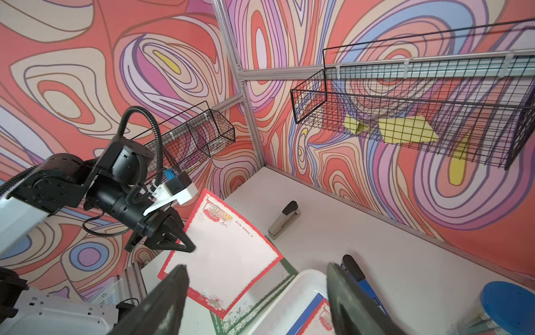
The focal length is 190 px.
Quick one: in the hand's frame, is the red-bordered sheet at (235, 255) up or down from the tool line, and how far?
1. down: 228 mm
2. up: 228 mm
1.
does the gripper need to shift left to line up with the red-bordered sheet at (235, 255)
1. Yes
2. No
1.
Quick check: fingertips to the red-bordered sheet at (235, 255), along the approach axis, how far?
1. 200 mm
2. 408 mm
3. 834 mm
1.
